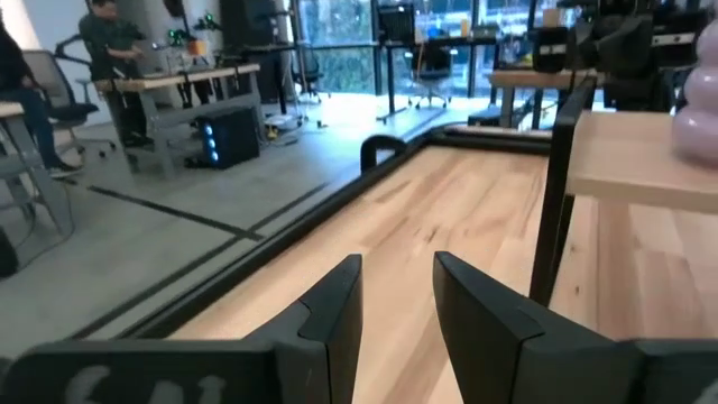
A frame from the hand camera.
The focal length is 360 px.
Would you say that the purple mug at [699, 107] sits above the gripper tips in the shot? yes
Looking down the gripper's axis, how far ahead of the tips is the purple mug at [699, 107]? 12 cm
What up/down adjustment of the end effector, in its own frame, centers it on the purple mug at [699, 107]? 4 cm up
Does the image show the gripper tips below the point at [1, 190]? yes
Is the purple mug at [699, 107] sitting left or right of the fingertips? right
